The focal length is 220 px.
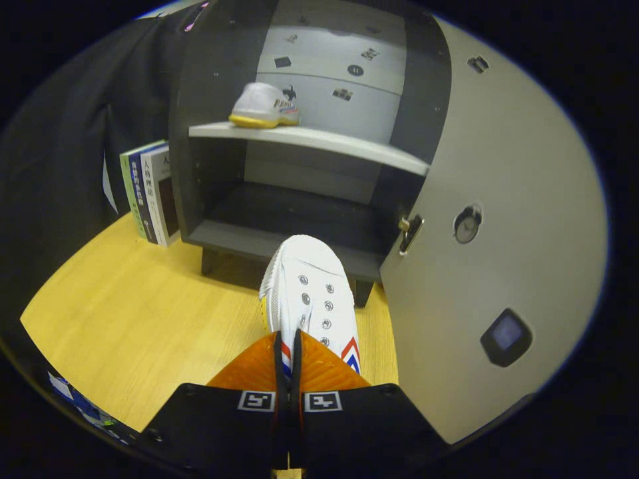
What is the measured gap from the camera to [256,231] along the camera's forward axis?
0.38 metres

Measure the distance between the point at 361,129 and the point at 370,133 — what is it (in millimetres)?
23

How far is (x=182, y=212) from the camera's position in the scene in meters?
0.29

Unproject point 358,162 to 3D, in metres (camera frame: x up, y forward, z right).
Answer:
(0.233, 0.543, 0.108)

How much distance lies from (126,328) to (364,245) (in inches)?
19.51

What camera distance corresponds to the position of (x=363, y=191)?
0.60 metres

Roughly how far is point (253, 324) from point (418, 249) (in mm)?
300

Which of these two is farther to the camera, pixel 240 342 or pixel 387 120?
pixel 387 120

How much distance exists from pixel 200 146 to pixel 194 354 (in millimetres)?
389

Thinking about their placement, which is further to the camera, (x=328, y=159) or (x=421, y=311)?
(x=328, y=159)

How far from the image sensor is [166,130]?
562 millimetres

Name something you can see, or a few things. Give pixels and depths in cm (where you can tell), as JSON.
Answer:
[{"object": "dark grey shoe cabinet", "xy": [207, 80]}, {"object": "round fitting", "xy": [466, 225]}, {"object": "hinge", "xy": [410, 233], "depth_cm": 27.8}, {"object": "white shoe", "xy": [310, 293]}, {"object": "yellow wooden floor", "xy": [140, 313], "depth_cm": 29.0}]

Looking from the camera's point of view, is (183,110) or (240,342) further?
(240,342)

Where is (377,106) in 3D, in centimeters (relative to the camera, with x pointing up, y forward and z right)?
(35.0, 40.3, 14.4)

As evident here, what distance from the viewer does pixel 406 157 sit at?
24.9 centimetres

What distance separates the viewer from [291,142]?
237 mm

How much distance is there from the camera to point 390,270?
0.32 meters

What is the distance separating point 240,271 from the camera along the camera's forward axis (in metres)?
0.45
